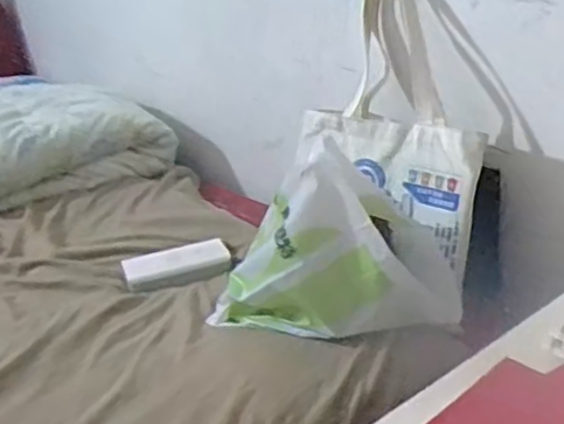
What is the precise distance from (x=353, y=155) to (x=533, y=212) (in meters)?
0.269

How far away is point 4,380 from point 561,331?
700 mm

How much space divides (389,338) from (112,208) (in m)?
0.748

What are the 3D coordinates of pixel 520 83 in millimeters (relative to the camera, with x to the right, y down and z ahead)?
(328, -177, 981)

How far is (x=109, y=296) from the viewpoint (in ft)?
3.711

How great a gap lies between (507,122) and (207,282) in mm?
509

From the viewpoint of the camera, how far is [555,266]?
98.1 cm

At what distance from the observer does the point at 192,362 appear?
0.939 meters

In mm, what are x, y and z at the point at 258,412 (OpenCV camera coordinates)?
(-27, 229, 813)

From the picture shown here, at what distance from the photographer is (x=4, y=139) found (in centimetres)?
146.7

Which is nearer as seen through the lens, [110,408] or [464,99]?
[110,408]

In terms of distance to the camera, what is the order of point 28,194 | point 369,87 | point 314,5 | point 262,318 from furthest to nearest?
point 28,194
point 314,5
point 369,87
point 262,318

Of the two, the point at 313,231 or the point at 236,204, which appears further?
the point at 236,204

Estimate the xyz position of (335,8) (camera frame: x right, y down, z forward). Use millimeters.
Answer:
(100, -376, 1330)

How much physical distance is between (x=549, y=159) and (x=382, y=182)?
0.756 ft

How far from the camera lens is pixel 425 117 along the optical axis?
99.0 centimetres

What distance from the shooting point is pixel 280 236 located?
35.28 inches

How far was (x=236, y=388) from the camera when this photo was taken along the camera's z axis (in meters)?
0.862

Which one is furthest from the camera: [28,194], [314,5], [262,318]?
[28,194]

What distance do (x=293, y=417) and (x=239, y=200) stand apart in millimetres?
701

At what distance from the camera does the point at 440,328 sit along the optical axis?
37.66 inches

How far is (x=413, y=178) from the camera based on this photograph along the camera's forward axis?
3.286 feet

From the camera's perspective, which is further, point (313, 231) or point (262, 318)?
point (262, 318)
